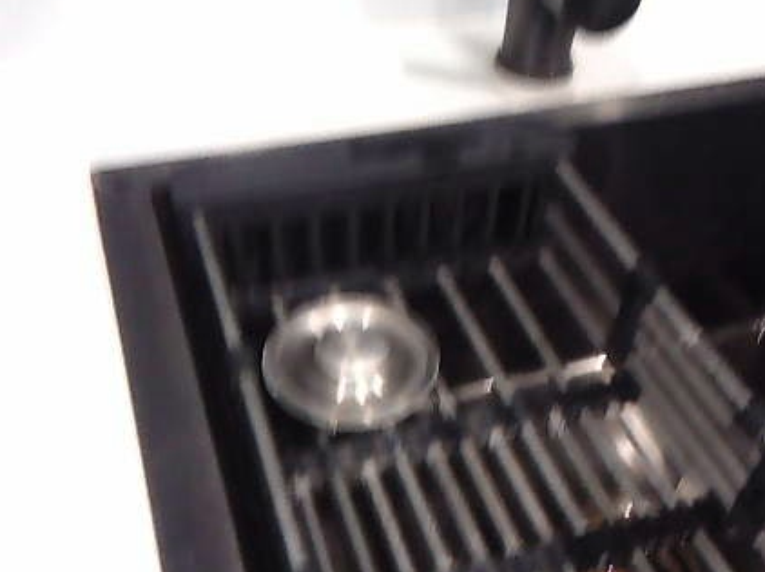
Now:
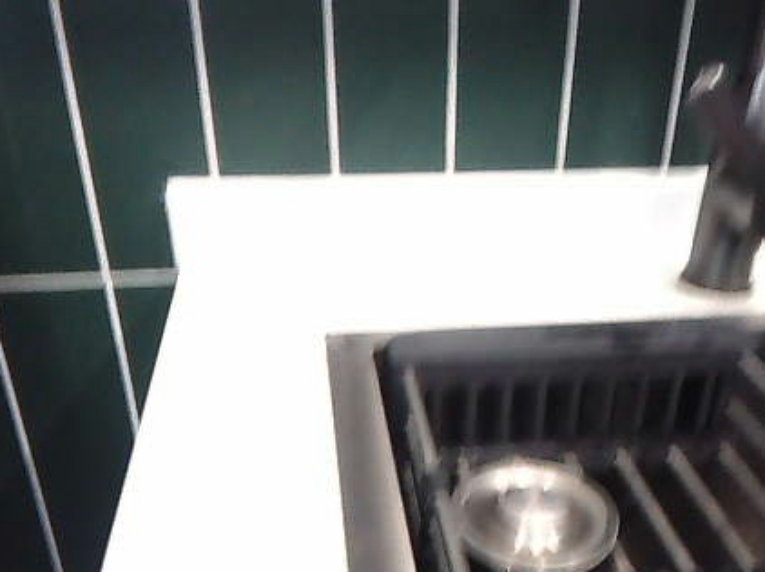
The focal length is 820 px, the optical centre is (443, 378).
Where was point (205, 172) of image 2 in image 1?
out of view
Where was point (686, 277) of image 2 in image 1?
[501, 60]
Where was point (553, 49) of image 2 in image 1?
out of view
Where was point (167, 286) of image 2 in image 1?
out of view
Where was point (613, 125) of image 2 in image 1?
out of view
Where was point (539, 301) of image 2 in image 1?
[342, 104]
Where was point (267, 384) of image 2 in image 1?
[29, 252]
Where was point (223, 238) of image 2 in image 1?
out of view
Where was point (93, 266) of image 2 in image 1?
out of view
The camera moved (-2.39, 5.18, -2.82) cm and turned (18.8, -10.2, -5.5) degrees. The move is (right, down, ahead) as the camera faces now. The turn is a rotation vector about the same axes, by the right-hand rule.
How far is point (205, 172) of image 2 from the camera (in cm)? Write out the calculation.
In image 1: out of view, so can't triangulate
Depth ≈ 52.4 cm
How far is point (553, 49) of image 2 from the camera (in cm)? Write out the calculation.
In image 1: out of view, so can't triangulate
Depth ≈ 52.8 cm
